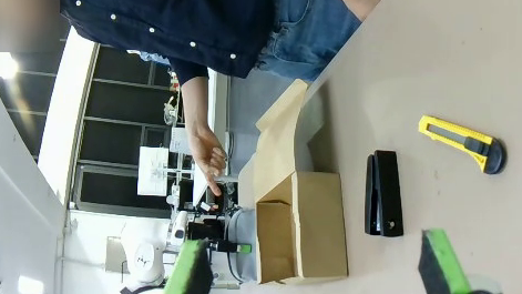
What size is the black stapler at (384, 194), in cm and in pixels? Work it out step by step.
True size: about 11.7 cm
Edge pixels: (384, 151), (384, 235)
Apparent size = 235 - 151 = 84 px
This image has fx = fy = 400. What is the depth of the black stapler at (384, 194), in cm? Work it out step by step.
Distance from the camera = focal length * true size / apparent size = 400 * 11.7 / 84 = 55.7 cm
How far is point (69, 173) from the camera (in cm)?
562.4
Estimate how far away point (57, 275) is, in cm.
484.6
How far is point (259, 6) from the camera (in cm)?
78.7
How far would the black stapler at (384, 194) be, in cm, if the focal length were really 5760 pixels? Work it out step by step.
Distance from the camera = focal length * true size / apparent size = 5760 * 11.7 / 84 = 802.3 cm
